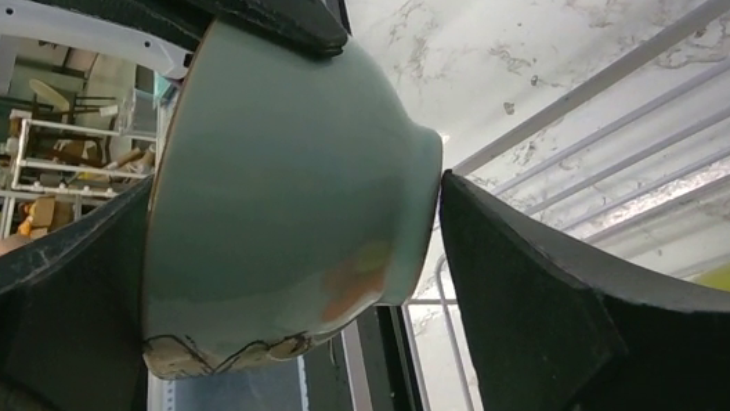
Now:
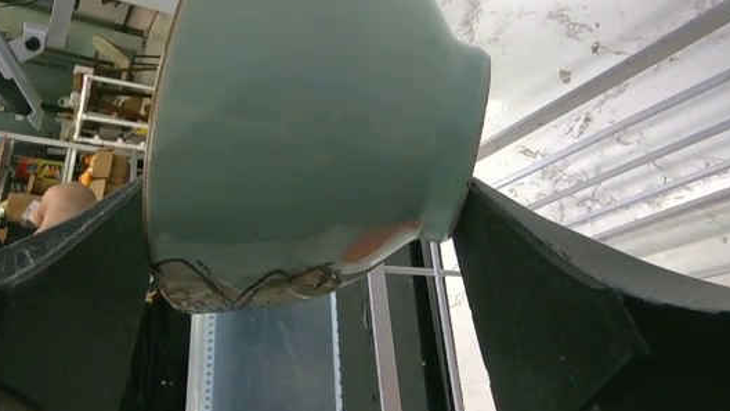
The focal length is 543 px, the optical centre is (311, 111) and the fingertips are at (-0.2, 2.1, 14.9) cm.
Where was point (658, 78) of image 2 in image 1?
[592, 107]
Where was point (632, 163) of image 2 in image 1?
[575, 188]
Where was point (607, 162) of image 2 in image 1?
[552, 187]
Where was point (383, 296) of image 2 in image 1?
[354, 332]
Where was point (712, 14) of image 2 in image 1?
[635, 54]
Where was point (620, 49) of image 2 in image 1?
[556, 81]
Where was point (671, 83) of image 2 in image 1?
[604, 112]
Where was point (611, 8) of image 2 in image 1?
[546, 45]
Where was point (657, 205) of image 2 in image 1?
[599, 224]
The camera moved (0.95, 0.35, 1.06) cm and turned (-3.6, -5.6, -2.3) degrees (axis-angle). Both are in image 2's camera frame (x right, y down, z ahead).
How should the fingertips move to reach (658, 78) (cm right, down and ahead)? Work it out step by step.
Match in image 1: (592, 107)
Lens distortion: small
Without the rotation = (592, 107) rotated by (3.6, 5.6, 2.3) degrees = (664, 85)
Parallax in y = 85 − 78 = 7 px, too small to triangulate
Estimated depth ≈ 28.7 cm
Right of the camera ≈ 18.6 cm
Down from the camera ≈ -1.8 cm
Offset = (right, down, depth) − fingertips = (18.6, -1.8, 28.7) − (-0.2, 2.1, 14.9) = (18.8, -3.9, 13.8) cm
Is that point where the fingertips would close? no
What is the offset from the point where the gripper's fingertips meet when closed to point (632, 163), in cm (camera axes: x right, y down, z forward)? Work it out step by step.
Match in image 1: (575, 188)
Lens distortion: small
Without the rotation = (575, 188) rotated by (3.6, 5.6, 2.3) degrees = (639, 169)
Parallax in x = 639 − 632 = 7 px, too small to triangulate
Estimated depth ≈ 25.4 cm
Right of the camera ≈ 15.2 cm
Down from the camera ≈ 2.5 cm
Offset = (right, down, depth) − fingertips = (15.2, 2.5, 25.4) − (-0.2, 2.1, 14.9) = (15.4, 0.4, 10.5) cm
Is that point where the fingertips would close? no
